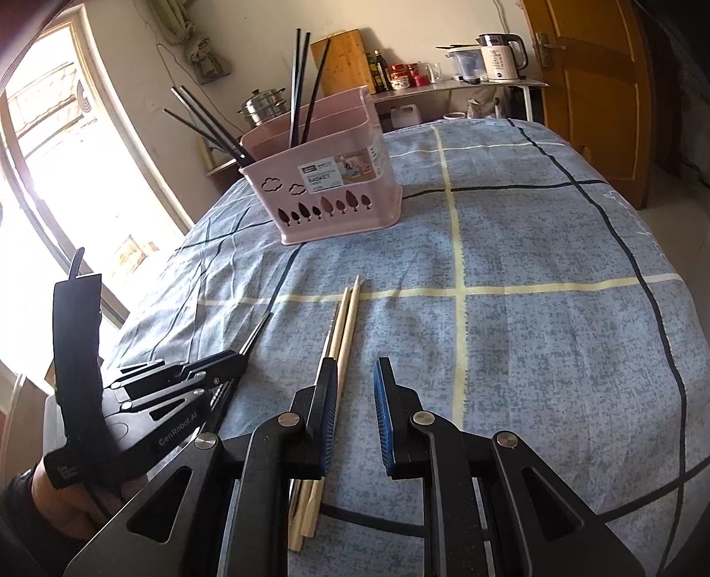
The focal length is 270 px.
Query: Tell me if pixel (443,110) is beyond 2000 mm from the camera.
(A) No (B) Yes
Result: (A) No
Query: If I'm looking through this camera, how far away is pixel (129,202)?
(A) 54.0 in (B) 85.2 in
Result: (B) 85.2 in
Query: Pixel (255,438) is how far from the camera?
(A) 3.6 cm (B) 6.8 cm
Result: (B) 6.8 cm
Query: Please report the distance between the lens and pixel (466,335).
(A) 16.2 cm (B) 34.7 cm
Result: (A) 16.2 cm
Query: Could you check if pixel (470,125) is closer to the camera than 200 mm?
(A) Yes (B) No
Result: (B) No
